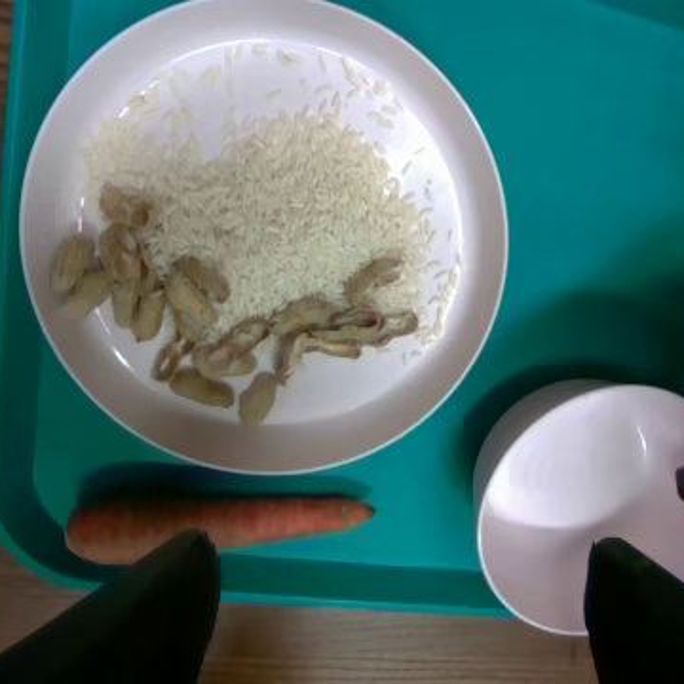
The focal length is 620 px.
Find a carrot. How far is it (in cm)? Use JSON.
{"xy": [118, 529], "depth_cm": 25.4}
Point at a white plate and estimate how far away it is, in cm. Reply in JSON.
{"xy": [350, 401], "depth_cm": 27.7}
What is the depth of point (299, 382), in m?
0.270
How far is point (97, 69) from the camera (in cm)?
21.5
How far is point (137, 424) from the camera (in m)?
0.247
